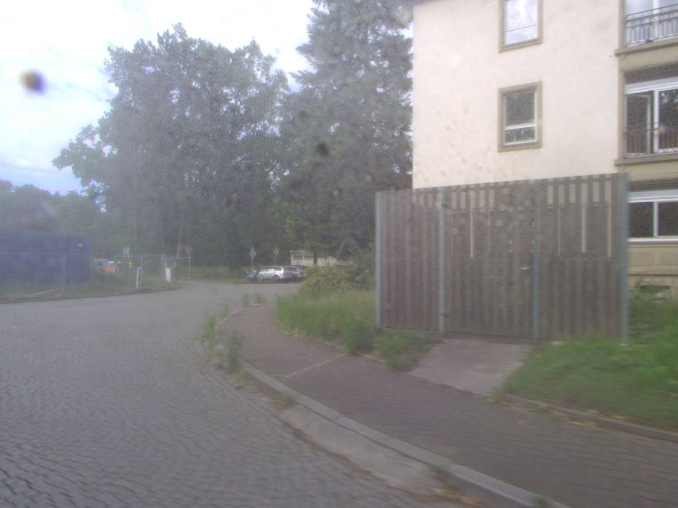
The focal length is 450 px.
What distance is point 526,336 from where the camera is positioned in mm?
6880

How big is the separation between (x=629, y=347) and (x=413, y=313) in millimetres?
3376

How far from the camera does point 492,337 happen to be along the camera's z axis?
7182 mm

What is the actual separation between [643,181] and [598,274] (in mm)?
9767

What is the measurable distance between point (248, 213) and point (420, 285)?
149 ft

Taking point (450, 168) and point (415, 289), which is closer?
point (415, 289)

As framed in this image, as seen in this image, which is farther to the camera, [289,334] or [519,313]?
[289,334]

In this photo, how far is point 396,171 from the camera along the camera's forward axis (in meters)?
22.9

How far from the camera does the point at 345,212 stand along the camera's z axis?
19.9 metres

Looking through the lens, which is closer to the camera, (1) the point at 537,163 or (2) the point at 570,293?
(2) the point at 570,293

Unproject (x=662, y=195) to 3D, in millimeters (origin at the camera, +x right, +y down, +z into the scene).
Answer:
(10415, -1826, 13777)

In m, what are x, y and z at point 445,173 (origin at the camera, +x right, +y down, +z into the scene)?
(4.18, -3.03, 17.46)

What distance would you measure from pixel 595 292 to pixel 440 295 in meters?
2.39

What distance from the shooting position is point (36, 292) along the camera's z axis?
2140 cm

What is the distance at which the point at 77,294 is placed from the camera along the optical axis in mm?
22656

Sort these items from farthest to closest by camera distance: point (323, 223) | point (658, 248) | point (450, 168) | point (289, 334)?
point (323, 223), point (450, 168), point (658, 248), point (289, 334)

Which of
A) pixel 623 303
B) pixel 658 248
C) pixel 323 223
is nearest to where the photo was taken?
pixel 623 303

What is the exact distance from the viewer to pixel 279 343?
844 centimetres

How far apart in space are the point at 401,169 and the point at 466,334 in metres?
15.8

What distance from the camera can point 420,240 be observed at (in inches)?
311

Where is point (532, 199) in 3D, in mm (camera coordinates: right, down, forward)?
(3037, -818, 6894)

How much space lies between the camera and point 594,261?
21.1ft

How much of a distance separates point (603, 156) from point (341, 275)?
9736mm
